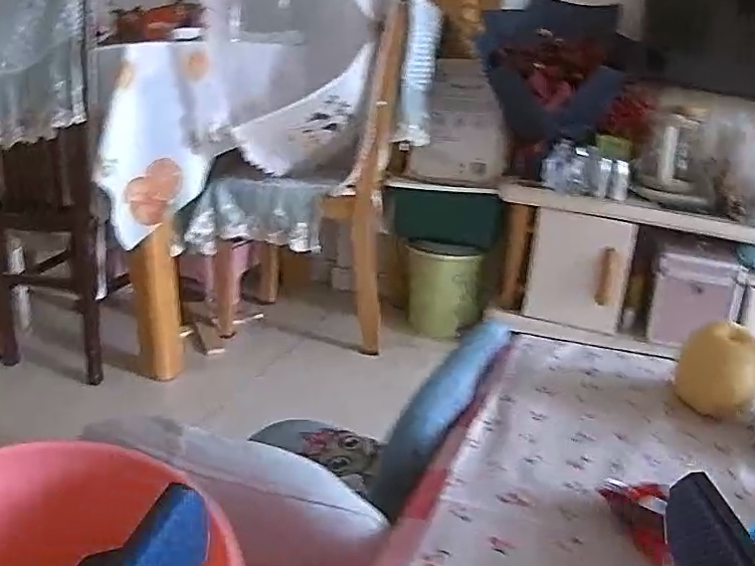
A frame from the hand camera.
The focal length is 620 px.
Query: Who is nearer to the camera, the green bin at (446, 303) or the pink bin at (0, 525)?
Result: The pink bin.
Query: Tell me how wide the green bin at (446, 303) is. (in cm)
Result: 18.9 centimeters.
